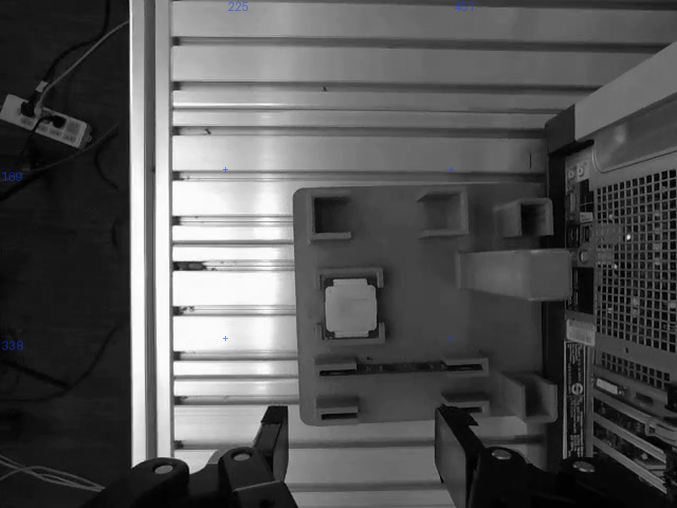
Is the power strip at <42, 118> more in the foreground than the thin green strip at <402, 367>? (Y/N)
N.

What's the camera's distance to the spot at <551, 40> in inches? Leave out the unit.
14.7

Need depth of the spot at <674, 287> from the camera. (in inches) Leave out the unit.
9.9

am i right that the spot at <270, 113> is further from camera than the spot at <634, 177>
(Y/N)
Y.

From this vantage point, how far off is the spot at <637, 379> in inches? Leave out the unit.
11.5

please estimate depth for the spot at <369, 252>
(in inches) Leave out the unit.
14.4

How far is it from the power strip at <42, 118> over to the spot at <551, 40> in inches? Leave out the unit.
48.4

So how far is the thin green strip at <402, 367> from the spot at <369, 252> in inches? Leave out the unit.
4.1

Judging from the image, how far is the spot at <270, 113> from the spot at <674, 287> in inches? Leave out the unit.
12.7

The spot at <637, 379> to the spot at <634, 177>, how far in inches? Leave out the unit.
5.6

